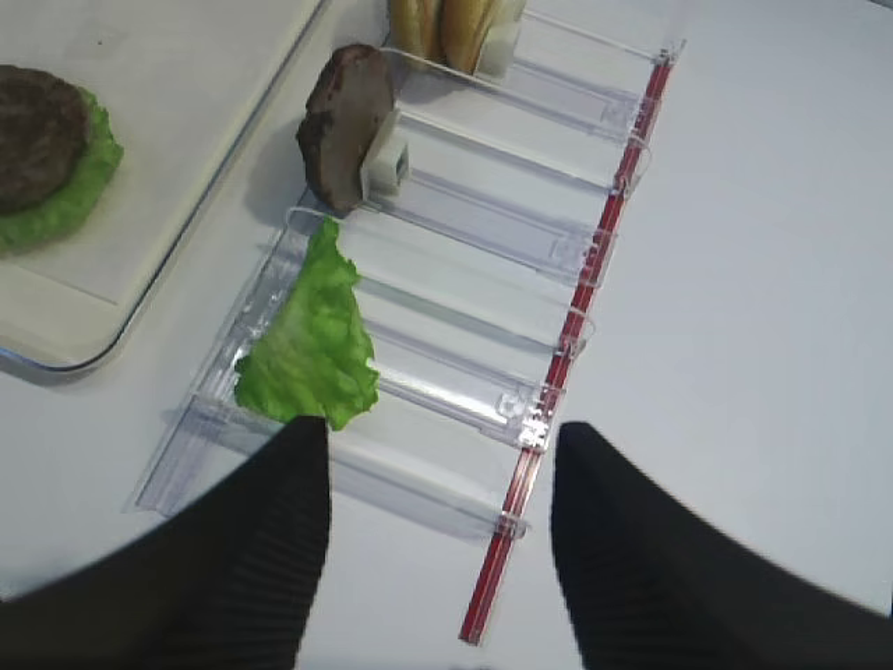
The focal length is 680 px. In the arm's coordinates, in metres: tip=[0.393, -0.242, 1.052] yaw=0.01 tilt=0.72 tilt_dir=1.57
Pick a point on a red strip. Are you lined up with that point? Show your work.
Red strip: at (558, 378)
Spot straight below the gripper: (439, 523)
Offset right in the image ≈ 0.068 m
Offset up in the image ≈ 0.079 m
Image right, in the arm's axes = (cos(yaw), sin(yaw)) = (cos(0.01), sin(0.01)) = (1.000, 0.010)
Image up, in the arm's axes = (-sin(yaw), cos(yaw)) = (-0.010, 1.000)
Move = offset right · image right + offset up · image up = 0.068 · (1.000, 0.010) + 0.079 · (-0.010, 1.000) = (0.067, 0.080) m
Target = tip + move = (0.393, -0.242) + (0.067, 0.080) = (0.460, -0.162) m
Distance to move = √(0.067² + 0.080²) = 0.104 m
Lined up (within 0.02 m)? 0.104 ≥ 0.02, so no
